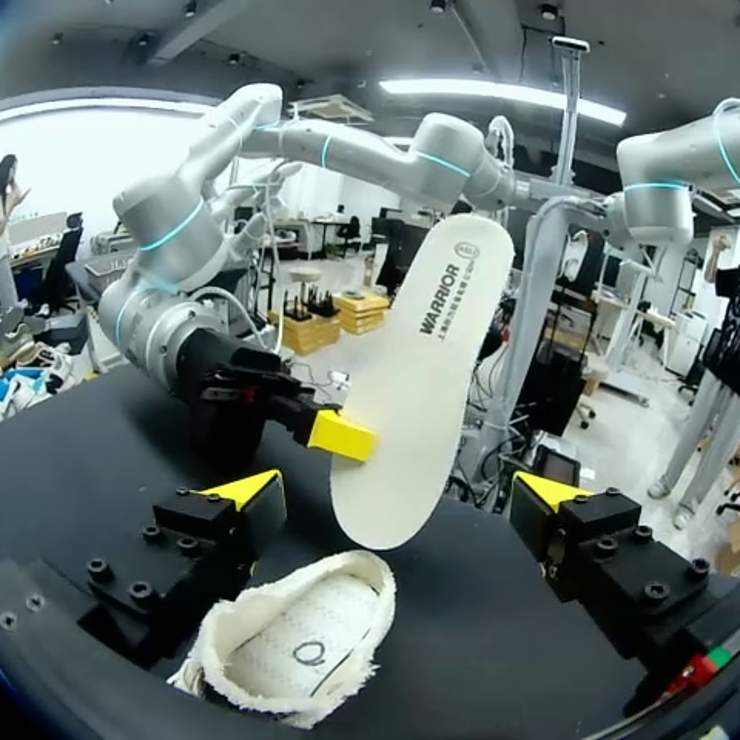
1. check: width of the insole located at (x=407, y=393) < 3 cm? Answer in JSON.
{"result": false}
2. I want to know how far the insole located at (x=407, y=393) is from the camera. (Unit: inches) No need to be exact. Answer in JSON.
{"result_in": 8}
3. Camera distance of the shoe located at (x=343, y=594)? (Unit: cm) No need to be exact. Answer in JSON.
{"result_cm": 22}
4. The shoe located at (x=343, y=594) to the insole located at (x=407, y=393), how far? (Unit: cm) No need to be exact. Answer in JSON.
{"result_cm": 18}
